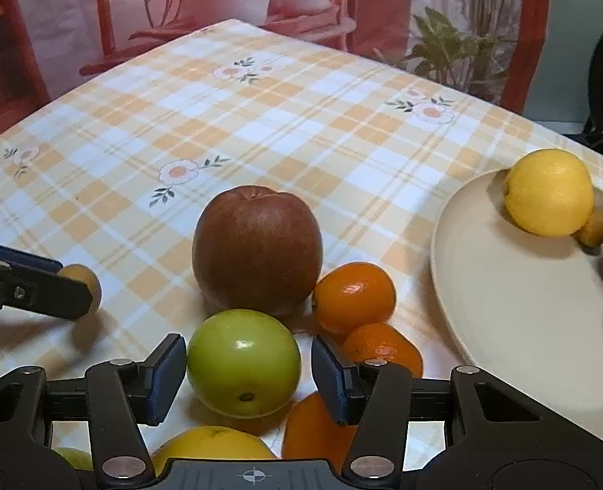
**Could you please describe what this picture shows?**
A black robotic gripper is reaching toward assorted fruit on a checked, flowered tablecloth, with a pale plate holding a yellow fruit on the right.

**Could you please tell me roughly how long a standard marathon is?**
About 42 kilometres.

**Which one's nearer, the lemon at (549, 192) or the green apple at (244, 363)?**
The green apple

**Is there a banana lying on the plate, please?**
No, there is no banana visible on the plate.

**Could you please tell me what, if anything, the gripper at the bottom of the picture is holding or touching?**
The gripper's jaws are around a round green fruit.

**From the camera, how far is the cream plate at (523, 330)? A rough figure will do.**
20cm

